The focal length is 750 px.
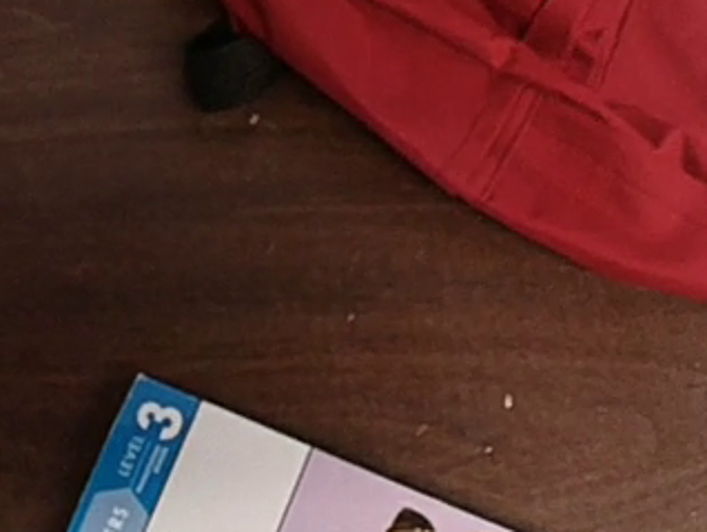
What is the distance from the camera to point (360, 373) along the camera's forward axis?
0.906 ft

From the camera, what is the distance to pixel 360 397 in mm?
273

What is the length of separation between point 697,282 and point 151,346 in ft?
0.719

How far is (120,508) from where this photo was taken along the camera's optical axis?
223 mm

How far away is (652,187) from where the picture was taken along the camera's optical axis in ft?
0.964

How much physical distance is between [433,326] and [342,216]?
57 mm

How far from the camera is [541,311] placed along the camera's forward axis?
1.013 feet

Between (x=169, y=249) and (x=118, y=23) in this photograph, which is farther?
(x=118, y=23)

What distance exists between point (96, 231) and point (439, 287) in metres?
0.136

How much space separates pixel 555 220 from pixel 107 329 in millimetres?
179

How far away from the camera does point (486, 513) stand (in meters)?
0.271

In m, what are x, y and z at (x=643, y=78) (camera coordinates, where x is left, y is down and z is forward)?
(-0.142, -0.093, 0.342)

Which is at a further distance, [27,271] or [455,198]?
[455,198]

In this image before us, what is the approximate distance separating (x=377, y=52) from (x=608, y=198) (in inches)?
4.35

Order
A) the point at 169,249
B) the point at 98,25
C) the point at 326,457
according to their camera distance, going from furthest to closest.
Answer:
the point at 98,25, the point at 169,249, the point at 326,457

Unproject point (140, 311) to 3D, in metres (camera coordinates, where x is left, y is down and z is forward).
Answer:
(0.076, 0.016, 0.261)

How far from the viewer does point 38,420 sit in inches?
9.33

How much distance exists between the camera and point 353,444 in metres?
0.266

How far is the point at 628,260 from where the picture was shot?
0.293 metres

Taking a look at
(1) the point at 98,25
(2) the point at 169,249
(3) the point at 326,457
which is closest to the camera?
(3) the point at 326,457

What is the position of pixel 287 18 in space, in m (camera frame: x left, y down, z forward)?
(0.025, -0.097, 0.282)

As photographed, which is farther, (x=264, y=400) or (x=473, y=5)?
(x=473, y=5)

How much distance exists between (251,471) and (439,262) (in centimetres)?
11.7
